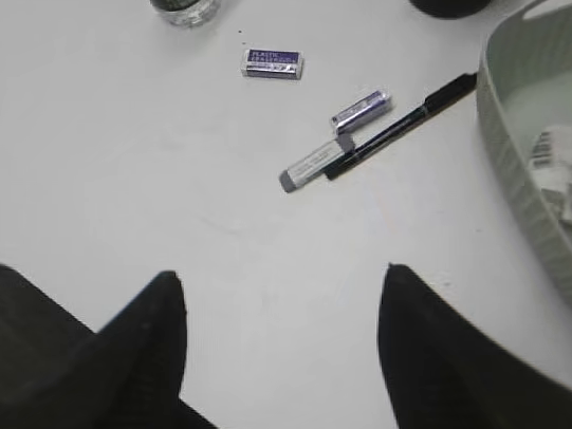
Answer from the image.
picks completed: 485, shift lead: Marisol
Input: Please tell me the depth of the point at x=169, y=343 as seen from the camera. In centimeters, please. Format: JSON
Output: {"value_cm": 10.6}
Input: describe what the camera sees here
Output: A white tabletop with a few small stationery-like items, including a black pen and a purple-and-white eraser, next to a pale bin on the right, with dark gripper fingers at the bottom.
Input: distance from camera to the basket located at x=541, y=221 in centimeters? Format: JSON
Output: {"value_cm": 29.5}
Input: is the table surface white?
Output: Yes, the table surface is white.
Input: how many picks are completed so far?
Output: 485 picks
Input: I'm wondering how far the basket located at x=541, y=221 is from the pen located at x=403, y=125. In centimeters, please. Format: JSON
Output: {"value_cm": 12.6}
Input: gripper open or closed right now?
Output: Open
